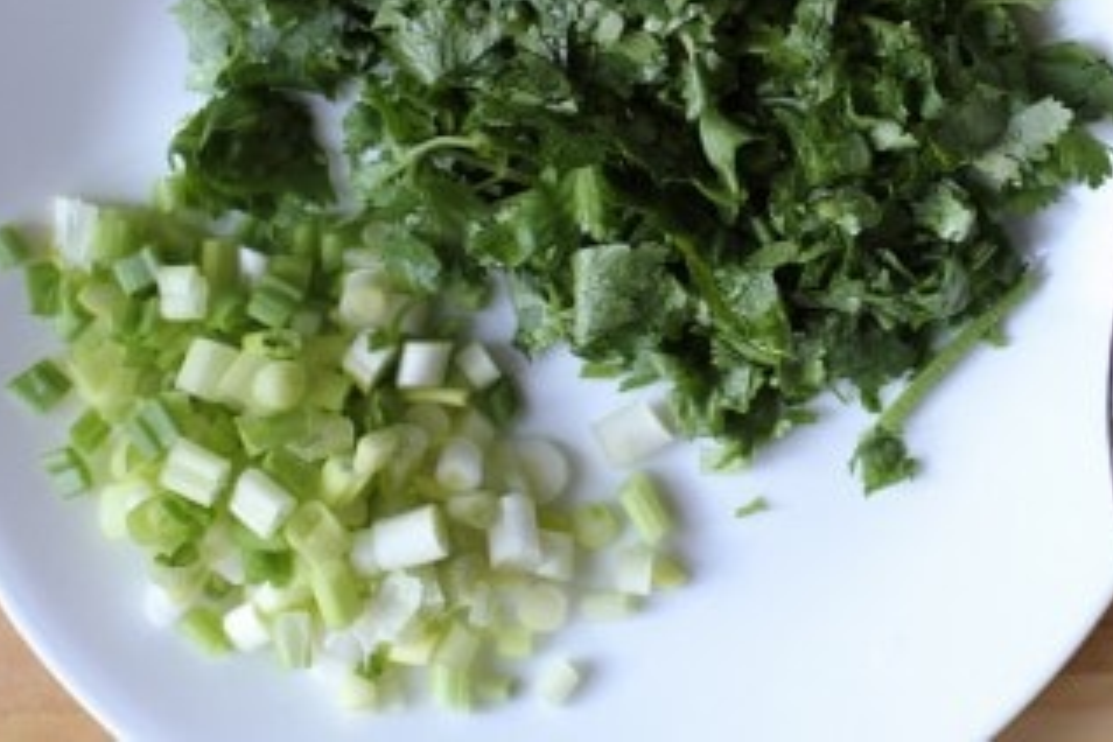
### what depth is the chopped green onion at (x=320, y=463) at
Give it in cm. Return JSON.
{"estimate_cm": 76.5}

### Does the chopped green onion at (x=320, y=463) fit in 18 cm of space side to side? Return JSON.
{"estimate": true}

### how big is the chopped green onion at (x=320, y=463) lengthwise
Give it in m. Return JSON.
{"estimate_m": 0.149}

